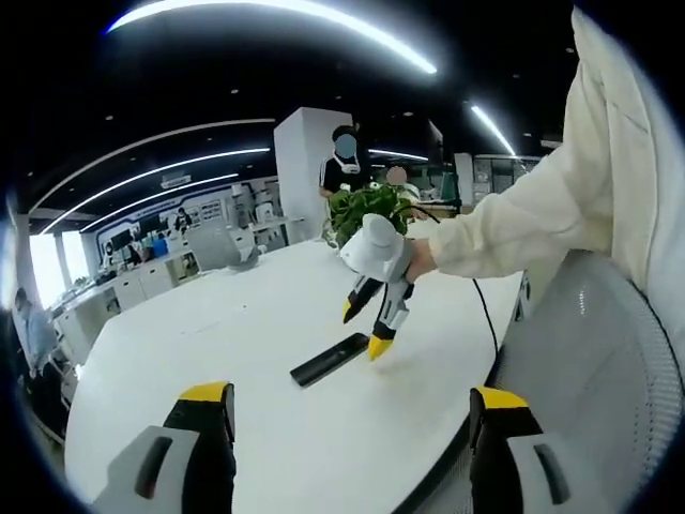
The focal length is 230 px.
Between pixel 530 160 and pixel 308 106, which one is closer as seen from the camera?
pixel 308 106

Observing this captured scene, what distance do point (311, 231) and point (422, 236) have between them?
2.279 m

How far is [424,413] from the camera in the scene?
240mm

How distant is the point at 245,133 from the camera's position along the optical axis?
10.354ft

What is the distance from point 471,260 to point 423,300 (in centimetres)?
27.4

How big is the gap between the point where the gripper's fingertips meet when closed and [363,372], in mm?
229

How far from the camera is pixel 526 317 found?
0.370 meters

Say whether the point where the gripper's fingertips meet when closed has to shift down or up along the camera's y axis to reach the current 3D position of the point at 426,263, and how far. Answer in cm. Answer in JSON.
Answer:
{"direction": "up", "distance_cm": 6.6}

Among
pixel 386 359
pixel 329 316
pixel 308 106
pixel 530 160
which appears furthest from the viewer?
pixel 530 160

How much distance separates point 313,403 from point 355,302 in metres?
0.171

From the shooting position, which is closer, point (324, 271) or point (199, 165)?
point (324, 271)

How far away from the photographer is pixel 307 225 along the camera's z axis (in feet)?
10.360

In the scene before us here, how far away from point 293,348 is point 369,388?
17.4 cm

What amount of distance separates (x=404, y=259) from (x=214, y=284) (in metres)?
0.861

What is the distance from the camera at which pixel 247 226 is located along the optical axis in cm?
277.7

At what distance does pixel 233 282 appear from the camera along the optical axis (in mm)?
811

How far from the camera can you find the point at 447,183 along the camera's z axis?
5.284 ft

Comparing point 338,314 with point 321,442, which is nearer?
point 321,442

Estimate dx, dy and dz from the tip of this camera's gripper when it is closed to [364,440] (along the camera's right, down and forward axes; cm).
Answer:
(1.4, 14.4, 9.1)

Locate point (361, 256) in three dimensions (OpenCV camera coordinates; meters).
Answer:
(0.008, -0.023, 0.271)

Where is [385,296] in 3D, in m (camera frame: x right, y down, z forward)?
(0.043, 0.028, 0.312)

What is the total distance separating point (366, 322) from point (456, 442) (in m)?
0.304

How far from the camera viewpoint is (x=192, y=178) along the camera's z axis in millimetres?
4128

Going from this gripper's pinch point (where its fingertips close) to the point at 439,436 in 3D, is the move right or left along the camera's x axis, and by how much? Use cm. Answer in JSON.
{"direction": "right", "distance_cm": 10.2}

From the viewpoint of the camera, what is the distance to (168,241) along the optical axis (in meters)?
2.263

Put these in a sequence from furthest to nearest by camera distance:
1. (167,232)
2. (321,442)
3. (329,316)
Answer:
(167,232)
(329,316)
(321,442)

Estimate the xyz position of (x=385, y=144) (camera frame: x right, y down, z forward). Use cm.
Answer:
(56.6, -240.6, 359.6)
